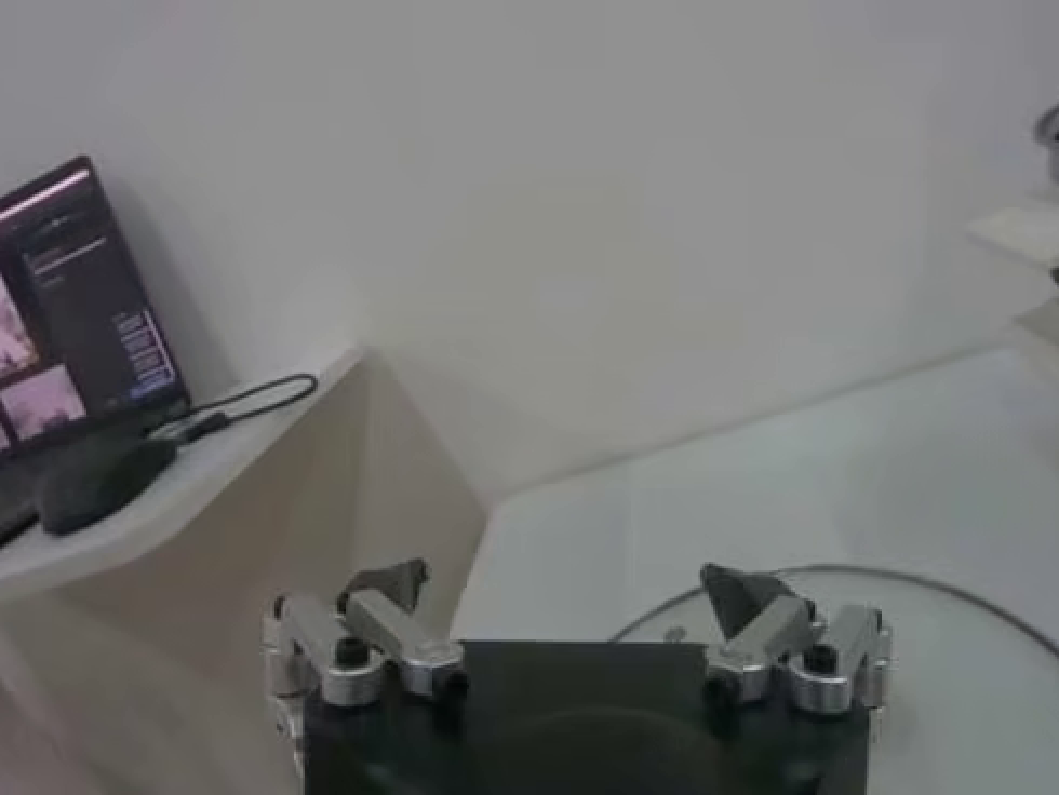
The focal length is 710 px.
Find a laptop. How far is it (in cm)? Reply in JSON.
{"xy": [5, 318], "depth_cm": 73.0}
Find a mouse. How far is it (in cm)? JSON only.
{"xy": [96, 480], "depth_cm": 44.7}
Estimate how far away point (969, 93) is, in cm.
56.0
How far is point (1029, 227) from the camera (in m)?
0.31
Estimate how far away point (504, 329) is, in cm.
69.5
